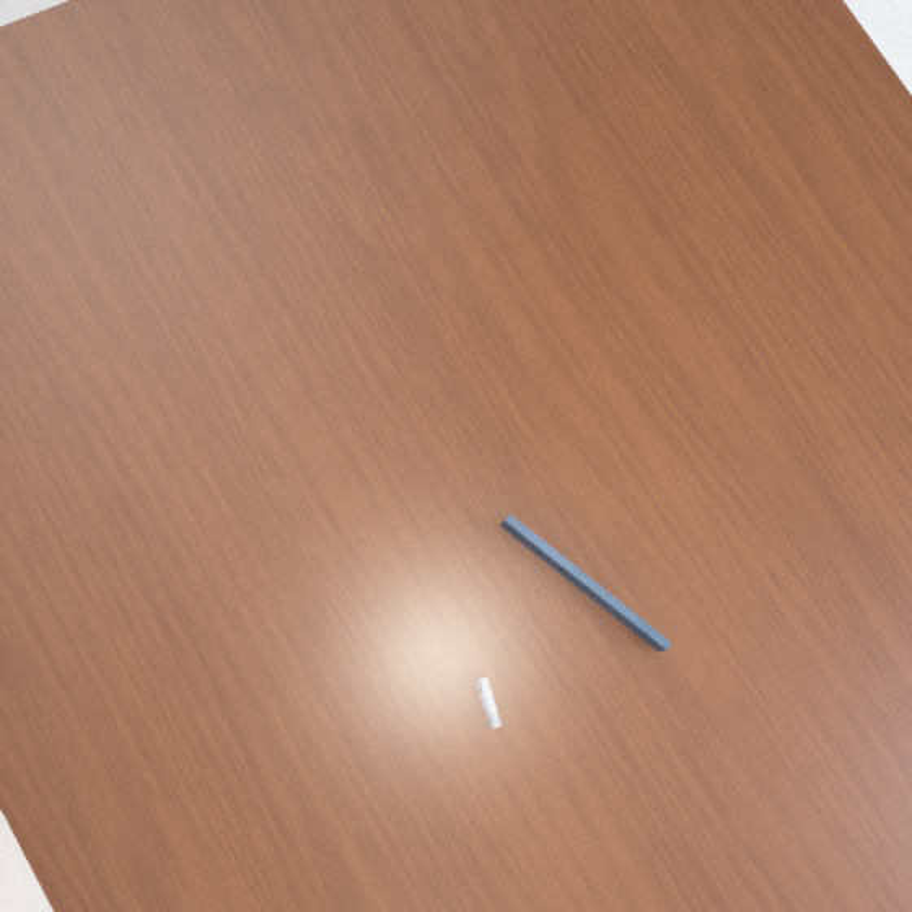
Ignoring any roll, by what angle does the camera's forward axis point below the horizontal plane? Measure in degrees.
73
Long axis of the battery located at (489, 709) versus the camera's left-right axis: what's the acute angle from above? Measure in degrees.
73
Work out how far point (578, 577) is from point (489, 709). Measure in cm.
14.2
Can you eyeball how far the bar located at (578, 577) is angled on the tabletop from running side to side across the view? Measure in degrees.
38
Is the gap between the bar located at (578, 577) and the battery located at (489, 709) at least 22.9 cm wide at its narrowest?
Nope.
